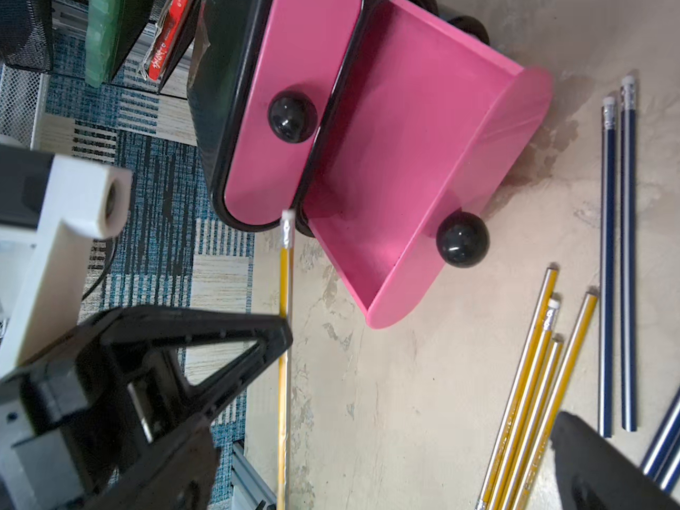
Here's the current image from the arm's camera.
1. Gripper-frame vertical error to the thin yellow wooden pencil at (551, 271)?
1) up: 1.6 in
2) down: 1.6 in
2)
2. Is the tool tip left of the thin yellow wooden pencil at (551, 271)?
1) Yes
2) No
1)
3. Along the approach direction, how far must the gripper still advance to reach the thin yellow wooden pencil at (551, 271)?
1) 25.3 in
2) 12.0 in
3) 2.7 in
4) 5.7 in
4)
